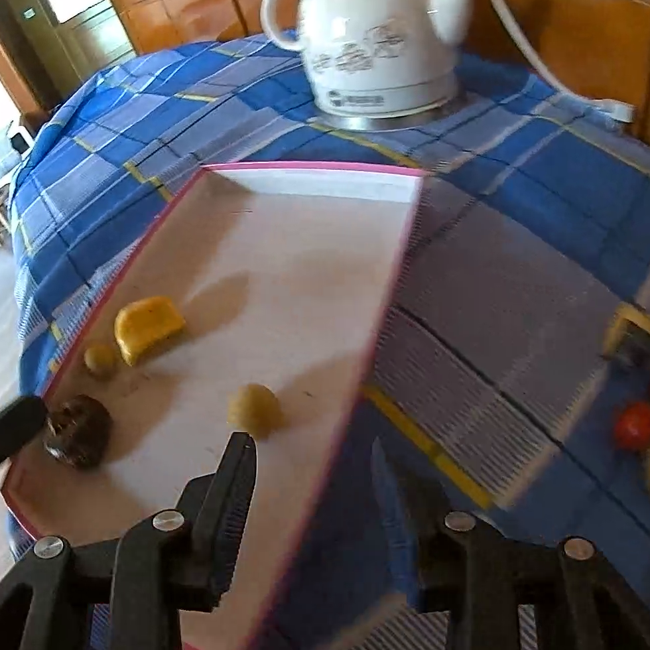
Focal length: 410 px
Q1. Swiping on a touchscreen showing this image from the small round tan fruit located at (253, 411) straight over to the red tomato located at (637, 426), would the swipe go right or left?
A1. right

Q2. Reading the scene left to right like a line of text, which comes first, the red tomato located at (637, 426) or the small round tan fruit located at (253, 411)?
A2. the small round tan fruit

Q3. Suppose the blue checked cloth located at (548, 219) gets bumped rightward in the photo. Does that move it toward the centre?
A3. no

